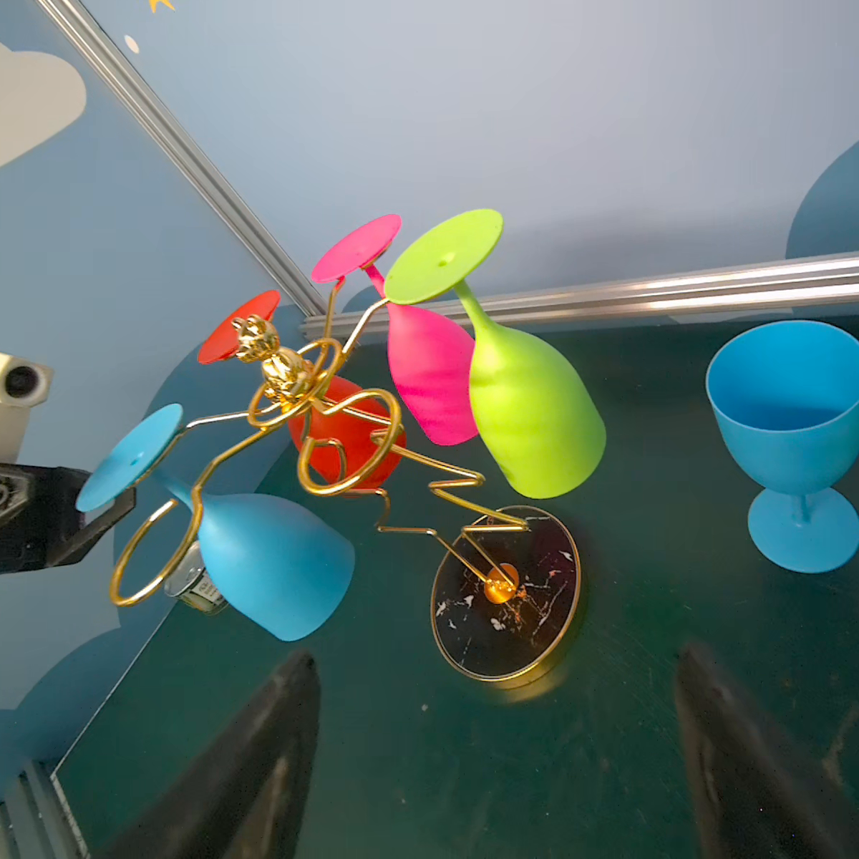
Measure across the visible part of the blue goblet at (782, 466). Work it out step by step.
Actual span ≈ 18.2 cm
Edges: (776, 563), (793, 320)
Apparent span = √((793 − 776)² + (563 − 320)²) = 244 px
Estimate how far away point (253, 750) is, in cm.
7.1
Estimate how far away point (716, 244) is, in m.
0.51
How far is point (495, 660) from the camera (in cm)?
41.4
